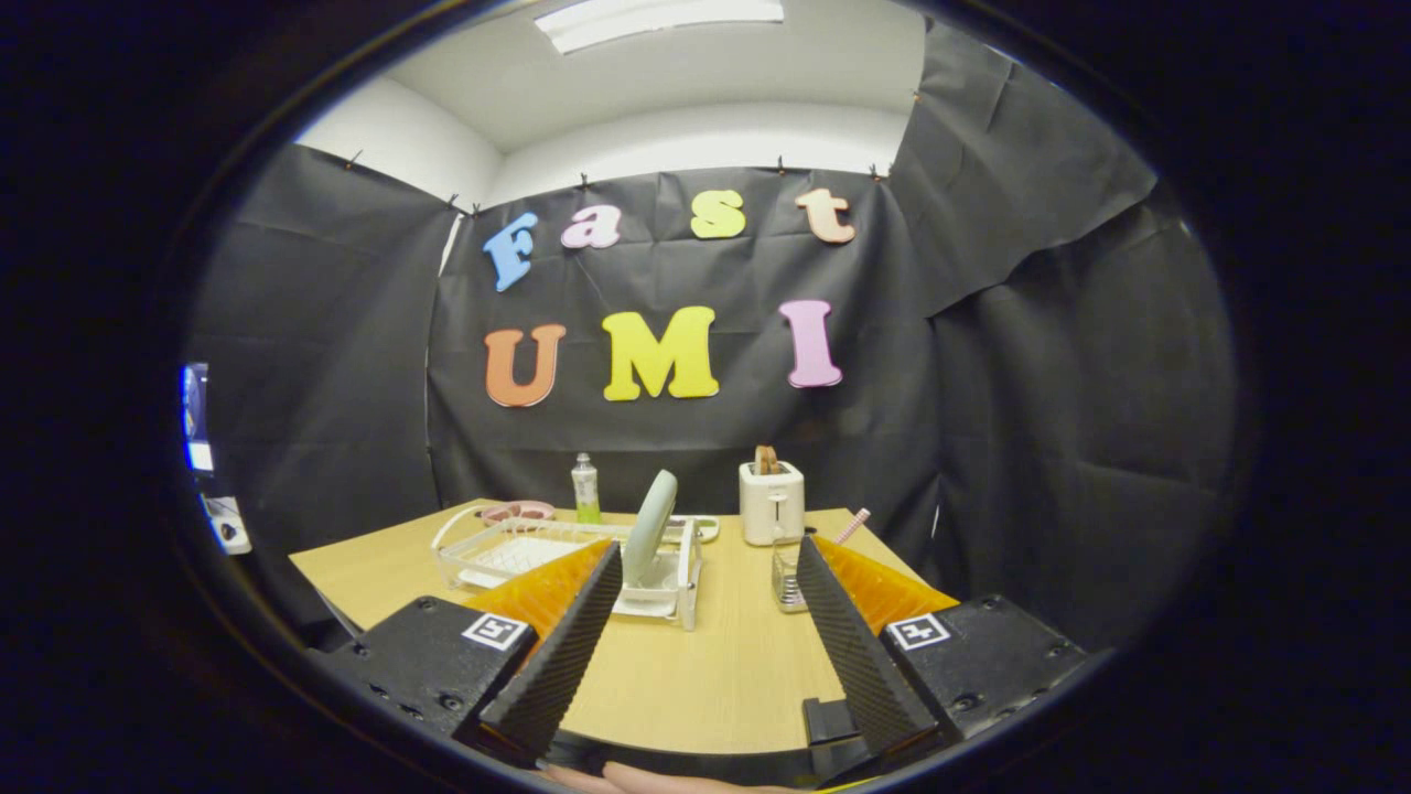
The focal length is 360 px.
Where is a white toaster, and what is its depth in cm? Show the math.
Pixel: (772, 492)
Edge pixels: (739, 504), (803, 502)
Apparent size = sqrt((803 - 739)^2 + (504 - 502)^2) = 64 px
Actual size ≈ 12.9 cm
Depth = focal length * actual size / apparent size = 360 * 12.9 / 64 = 72.6 cm
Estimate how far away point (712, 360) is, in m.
1.053
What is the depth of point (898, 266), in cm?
103.1
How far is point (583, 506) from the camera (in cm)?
77.0
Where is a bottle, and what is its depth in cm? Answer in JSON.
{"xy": [585, 475], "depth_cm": 77.1}
